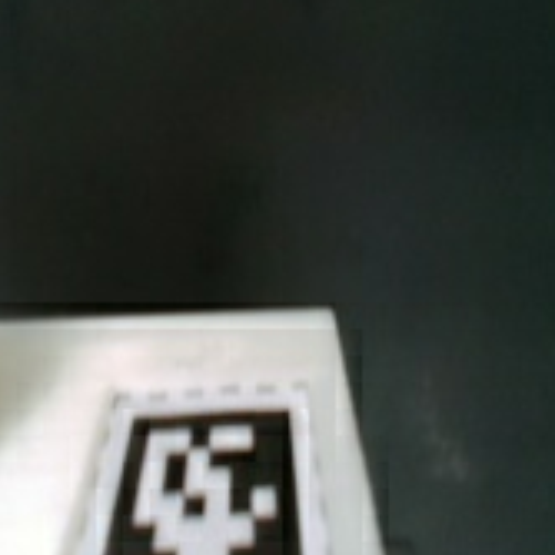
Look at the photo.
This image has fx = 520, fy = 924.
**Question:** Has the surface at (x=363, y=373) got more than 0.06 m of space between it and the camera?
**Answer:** Yep

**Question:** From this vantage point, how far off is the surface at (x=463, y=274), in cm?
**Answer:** Around 13.8 cm.

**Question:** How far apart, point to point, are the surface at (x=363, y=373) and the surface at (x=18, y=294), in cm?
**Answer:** Looks like 9.1 cm.

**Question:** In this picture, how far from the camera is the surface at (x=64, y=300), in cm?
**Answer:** The depth is 13.4 cm.

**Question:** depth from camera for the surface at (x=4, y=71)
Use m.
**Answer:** Around 0.122 m.

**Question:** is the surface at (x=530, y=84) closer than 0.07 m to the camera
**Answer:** Nope

